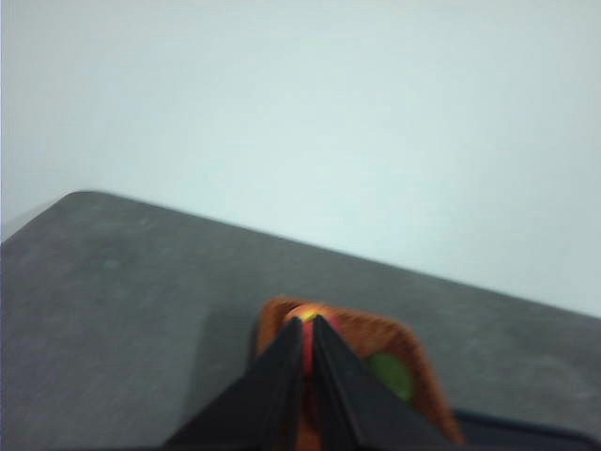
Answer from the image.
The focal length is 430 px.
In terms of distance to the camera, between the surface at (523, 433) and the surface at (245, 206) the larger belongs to the surface at (245, 206).
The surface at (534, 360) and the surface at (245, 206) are 54.4 centimetres apart.
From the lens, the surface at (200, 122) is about 69.6 centimetres away.
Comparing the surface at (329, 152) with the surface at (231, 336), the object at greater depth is the surface at (329, 152).
